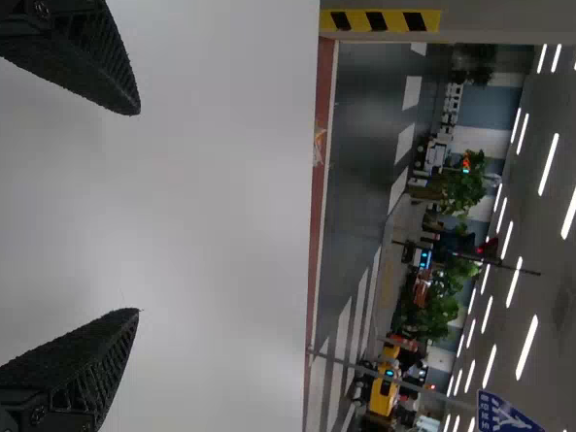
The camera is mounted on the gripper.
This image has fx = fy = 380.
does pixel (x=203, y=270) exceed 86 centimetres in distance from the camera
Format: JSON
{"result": false}

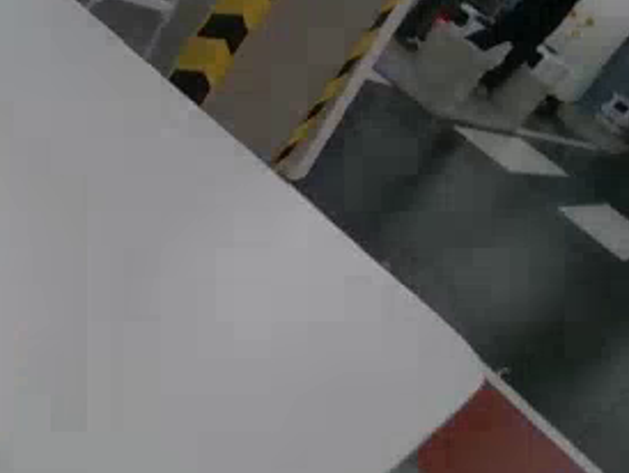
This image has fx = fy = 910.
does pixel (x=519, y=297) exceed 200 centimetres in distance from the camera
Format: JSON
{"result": true}

